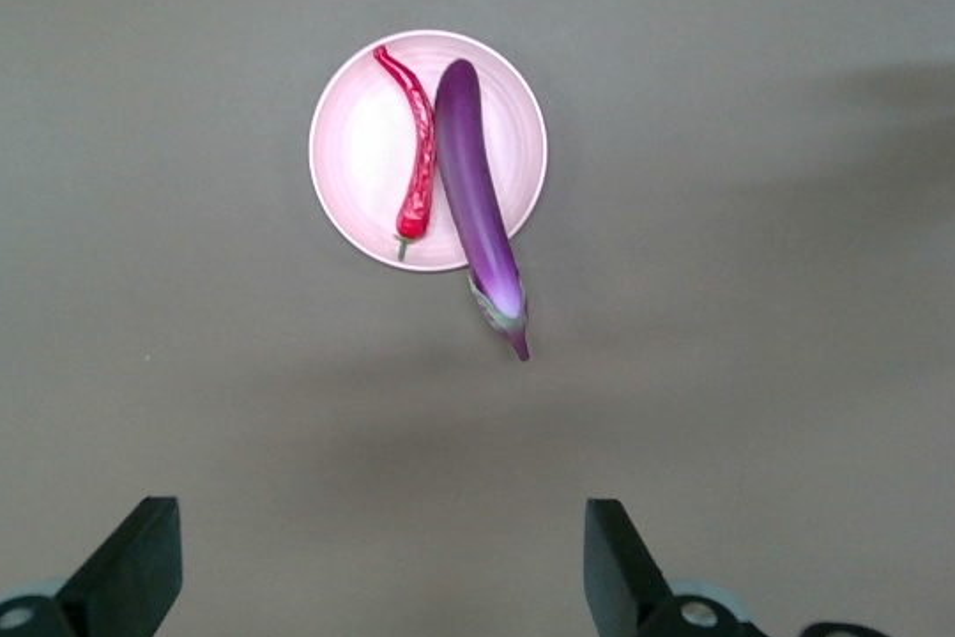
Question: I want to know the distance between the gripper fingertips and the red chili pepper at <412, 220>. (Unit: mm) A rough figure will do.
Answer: 421 millimeters

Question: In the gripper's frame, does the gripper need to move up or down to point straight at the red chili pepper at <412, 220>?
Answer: up

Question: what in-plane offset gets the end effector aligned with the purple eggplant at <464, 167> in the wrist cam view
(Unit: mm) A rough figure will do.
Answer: right 38 millimeters, up 98 millimeters

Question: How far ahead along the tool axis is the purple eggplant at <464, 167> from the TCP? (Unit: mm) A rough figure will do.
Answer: 378 millimeters

